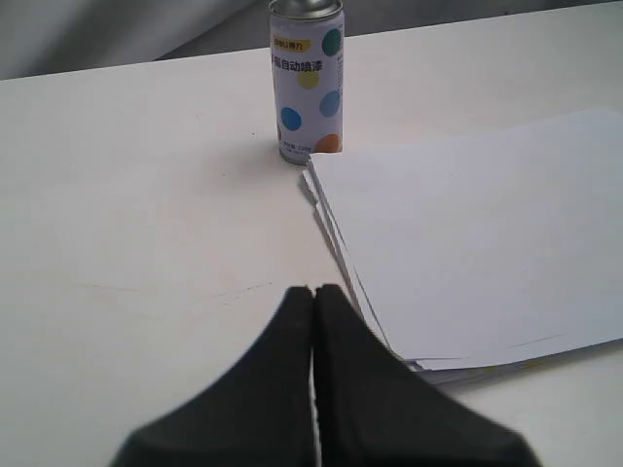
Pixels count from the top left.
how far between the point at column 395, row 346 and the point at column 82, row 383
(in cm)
18.2
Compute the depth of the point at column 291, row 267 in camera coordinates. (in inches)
13.3
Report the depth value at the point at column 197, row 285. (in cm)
32.9
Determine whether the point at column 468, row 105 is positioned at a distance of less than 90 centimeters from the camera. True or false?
True.
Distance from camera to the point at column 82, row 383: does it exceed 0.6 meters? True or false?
False.
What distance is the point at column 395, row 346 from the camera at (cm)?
28.2
